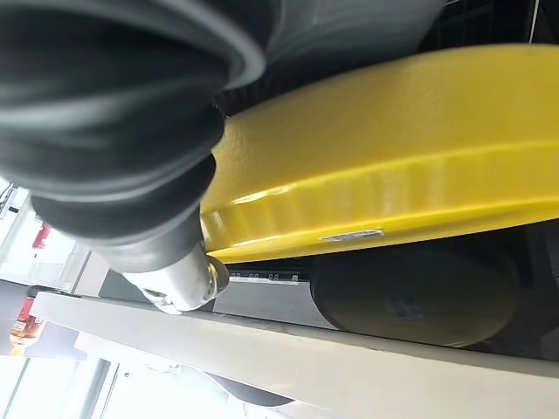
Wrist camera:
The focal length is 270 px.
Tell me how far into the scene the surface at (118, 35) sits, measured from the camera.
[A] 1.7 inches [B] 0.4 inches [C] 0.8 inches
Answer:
[A] 1.7 inches
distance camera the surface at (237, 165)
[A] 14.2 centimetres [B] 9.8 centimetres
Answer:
[B] 9.8 centimetres
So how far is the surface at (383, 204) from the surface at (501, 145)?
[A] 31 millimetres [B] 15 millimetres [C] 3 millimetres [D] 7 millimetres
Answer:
[A] 31 millimetres
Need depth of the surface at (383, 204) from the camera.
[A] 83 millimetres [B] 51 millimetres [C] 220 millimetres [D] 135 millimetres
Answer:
[A] 83 millimetres
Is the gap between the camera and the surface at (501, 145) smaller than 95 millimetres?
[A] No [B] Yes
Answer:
[B] Yes
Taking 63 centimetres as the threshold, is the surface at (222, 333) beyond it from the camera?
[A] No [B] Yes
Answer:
[A] No
